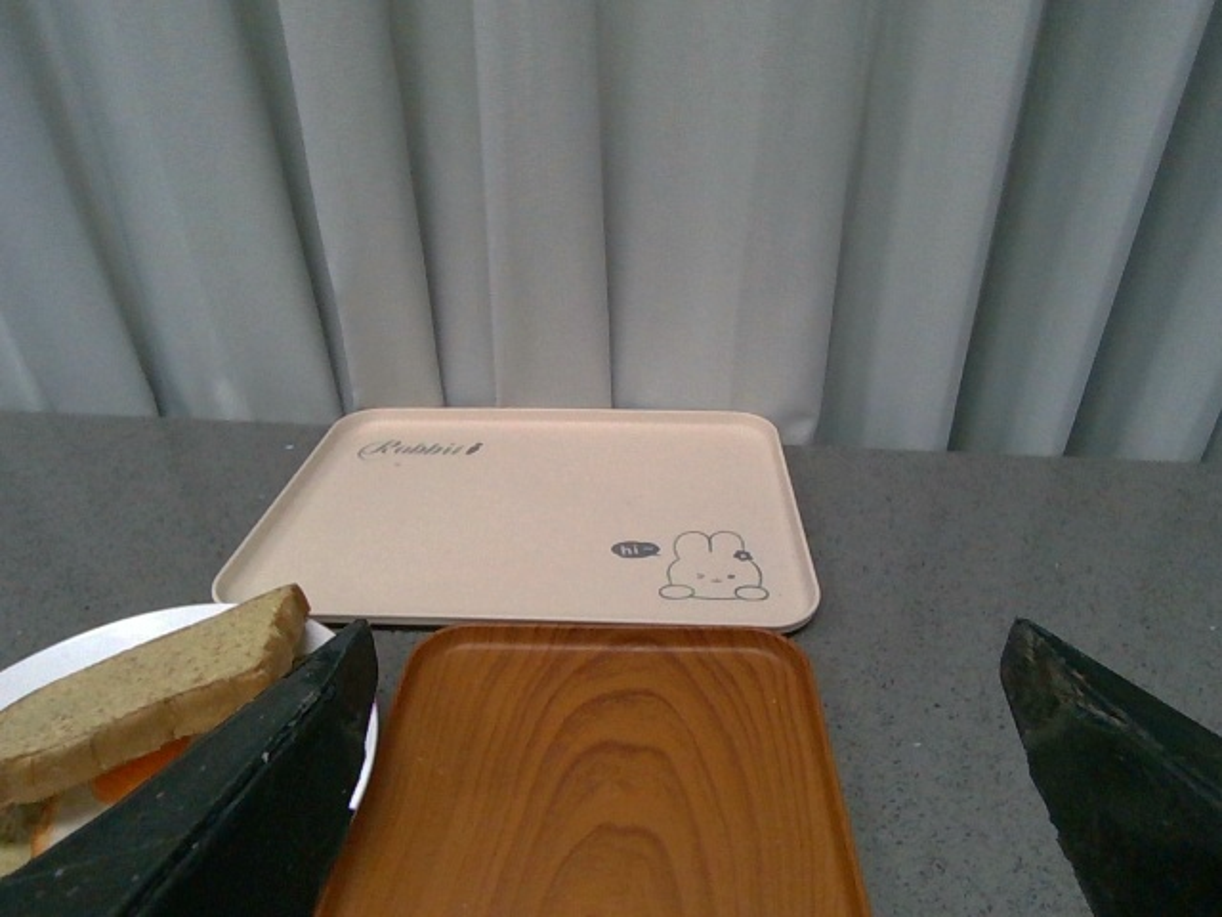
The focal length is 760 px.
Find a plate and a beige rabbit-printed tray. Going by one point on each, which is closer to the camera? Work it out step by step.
Plate: pixel (104, 640), depth ≈ 40.3 cm
Beige rabbit-printed tray: pixel (430, 514), depth ≈ 55.5 cm
Compare the depths: 40.3 < 55.5
Closer to the camera: plate
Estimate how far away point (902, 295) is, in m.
0.582
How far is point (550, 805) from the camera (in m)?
0.353
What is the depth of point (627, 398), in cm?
65.9
